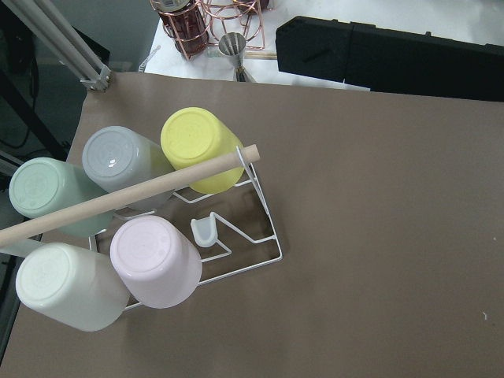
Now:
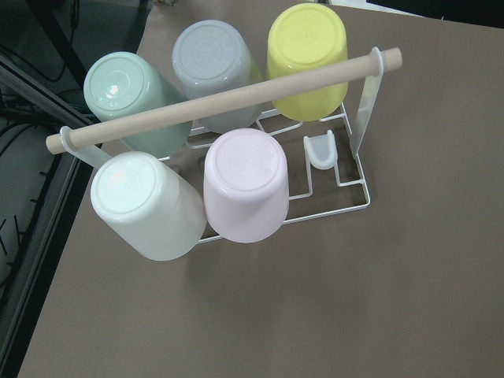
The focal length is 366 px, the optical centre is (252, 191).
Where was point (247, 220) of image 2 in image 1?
[154, 292]
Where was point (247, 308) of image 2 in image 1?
[182, 362]
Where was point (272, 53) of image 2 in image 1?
[164, 150]
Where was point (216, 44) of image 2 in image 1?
[117, 147]
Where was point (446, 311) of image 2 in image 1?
[354, 346]
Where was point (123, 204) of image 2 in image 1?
[42, 291]
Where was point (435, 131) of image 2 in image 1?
[334, 186]
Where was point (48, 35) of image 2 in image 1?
[9, 104]
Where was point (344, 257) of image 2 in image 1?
[264, 306]
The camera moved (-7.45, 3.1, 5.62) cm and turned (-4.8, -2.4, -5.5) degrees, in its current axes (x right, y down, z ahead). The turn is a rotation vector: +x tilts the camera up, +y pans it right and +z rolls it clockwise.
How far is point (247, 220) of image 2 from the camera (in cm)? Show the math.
In image 1: (154, 292)
Lens distortion: small
Without the rotation = (154, 292) rotated by (4.8, 2.4, 5.5) degrees = (164, 250)
Parallax in x = 164 − 247 = -83 px
Pixels from centre = 164 − 252 = -88 px
Depth = (focal length × move right − pixels from centre × move ahead) ÷ parallax = (366 × (-7.45) − (-88) × 5.62) ÷ (-83) = (-2726.7 − (-494.56)) ÷ (-83) = -2232.14 ÷ (-83) = 26.9 cm
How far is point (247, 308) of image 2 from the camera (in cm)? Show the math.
In image 1: (182, 362)
Lens distortion: small
Without the rotation = (182, 362) rotated by (4.8, 2.4, 5.5) degrees = (186, 318)
Parallax in x = 186 − 247 = -61 px
Pixels from centre = 186 − 252 = -66 px
Depth = (focal length × move right − pixels from centre × move ahead) ÷ parallax = (366 × (-7.45) − (-66) × 5.62) ÷ (-61) = (-2726.7 − (-370.92)) ÷ (-61) = -2355.78 ÷ (-61) = 38.6 cm
